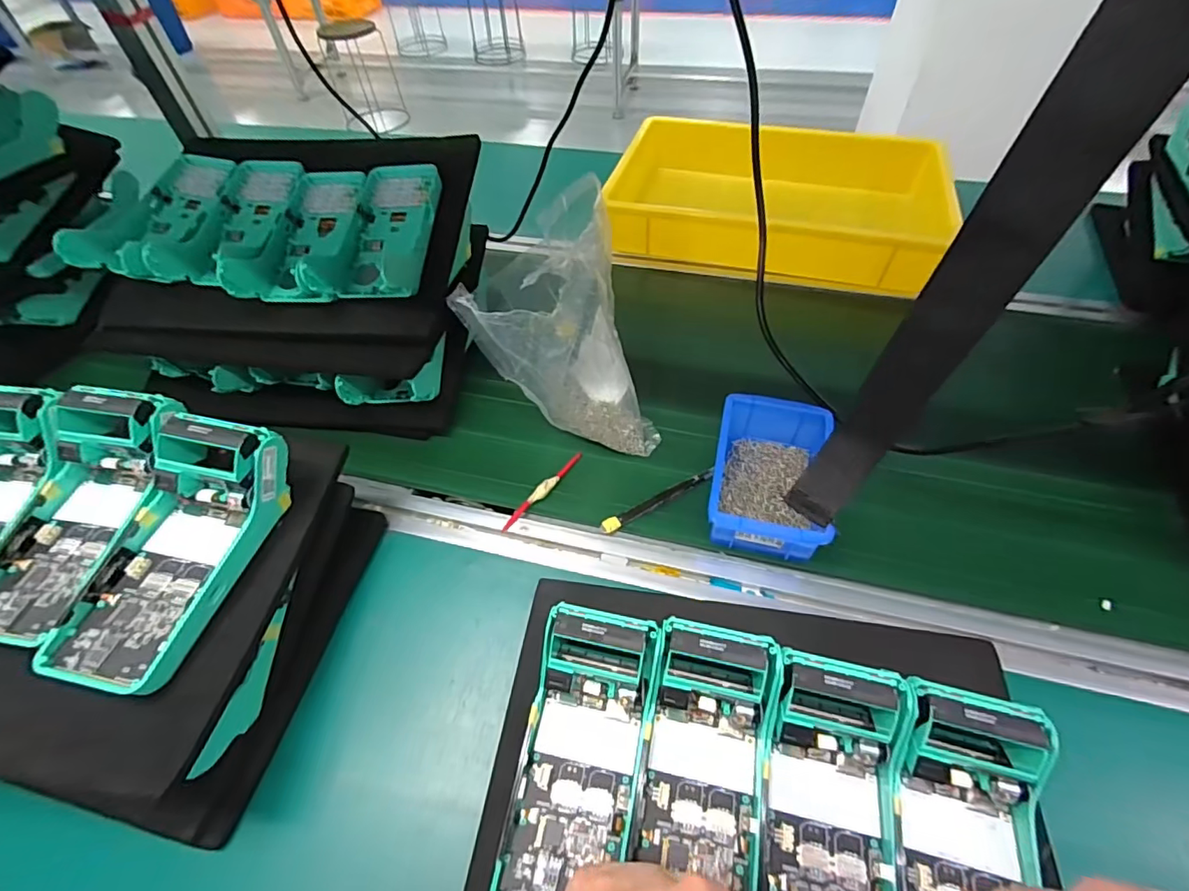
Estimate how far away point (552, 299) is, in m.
0.427
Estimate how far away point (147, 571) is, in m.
0.308
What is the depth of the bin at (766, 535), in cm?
48.3
